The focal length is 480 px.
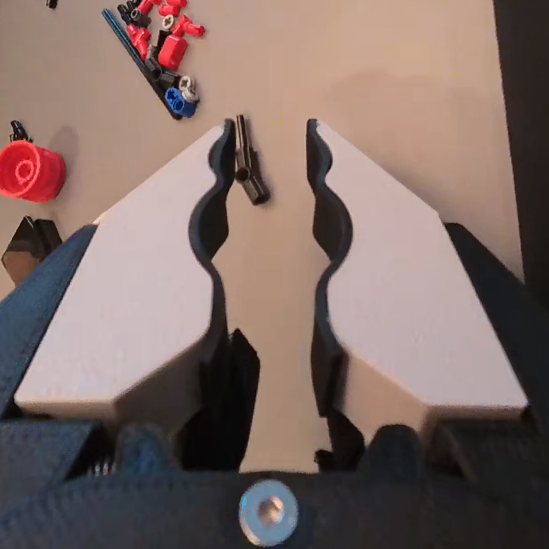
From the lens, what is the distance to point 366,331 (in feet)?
0.249

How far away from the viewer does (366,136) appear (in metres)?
0.174

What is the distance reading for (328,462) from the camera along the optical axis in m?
0.181

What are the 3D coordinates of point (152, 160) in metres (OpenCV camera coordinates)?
(-0.061, -0.058, 0.234)

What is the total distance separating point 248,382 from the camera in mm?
197

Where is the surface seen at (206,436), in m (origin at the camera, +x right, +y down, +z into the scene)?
(-0.025, 0.057, 0.196)

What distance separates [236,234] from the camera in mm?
205

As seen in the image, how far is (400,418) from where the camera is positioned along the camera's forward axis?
0.069m

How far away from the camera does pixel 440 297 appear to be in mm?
81

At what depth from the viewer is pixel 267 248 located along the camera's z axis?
0.197 metres

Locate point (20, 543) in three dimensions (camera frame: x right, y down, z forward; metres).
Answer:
(-0.025, 0.025, 0.053)

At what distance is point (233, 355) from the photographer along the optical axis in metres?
0.198
